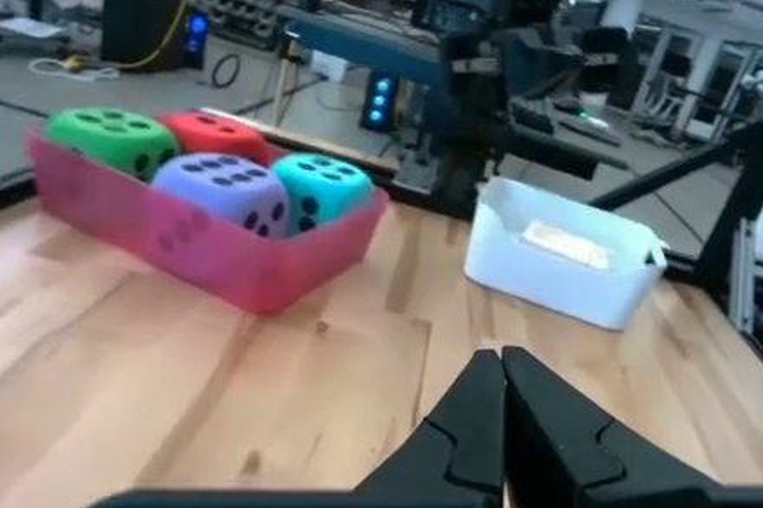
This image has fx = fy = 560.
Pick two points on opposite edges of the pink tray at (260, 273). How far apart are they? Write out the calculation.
True size ≈ 26.9 cm
Edges: (42, 205), (362, 258)
Size in the image = √((362 − 42)² + (258 − 205)²) = 324 px
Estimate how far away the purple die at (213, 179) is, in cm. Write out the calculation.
True size ≈ 9.2 cm
Edges: (171, 161), (286, 212)
Size in the image = √((286 − 171)² + (212 − 161)²) = 126 px
Distance from the camera = focal length × true size / size in the image = 560 × 9.2 / 126 = 40.9 cm
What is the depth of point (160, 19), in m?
4.113
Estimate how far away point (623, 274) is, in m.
0.536
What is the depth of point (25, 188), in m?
0.471
